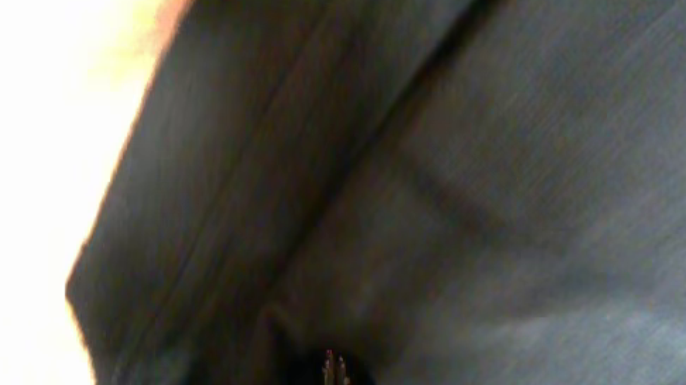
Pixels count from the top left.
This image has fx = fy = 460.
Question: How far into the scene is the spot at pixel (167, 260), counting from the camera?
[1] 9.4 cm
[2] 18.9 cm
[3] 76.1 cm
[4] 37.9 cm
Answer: [1]

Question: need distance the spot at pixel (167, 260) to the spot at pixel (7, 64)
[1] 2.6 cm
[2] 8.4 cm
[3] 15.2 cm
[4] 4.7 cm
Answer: [4]

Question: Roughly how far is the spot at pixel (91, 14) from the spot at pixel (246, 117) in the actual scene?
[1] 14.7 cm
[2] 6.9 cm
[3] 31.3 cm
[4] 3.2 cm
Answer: [4]

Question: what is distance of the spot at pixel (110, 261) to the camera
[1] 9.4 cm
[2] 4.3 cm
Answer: [1]

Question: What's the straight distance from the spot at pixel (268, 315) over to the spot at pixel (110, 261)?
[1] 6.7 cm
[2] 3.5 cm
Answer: [2]

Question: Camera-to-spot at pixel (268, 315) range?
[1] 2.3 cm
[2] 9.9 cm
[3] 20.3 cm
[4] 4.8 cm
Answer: [2]

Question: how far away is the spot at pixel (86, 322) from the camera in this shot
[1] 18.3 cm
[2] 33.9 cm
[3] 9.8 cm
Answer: [3]

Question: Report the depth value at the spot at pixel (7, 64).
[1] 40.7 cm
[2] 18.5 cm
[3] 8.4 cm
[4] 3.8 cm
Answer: [3]

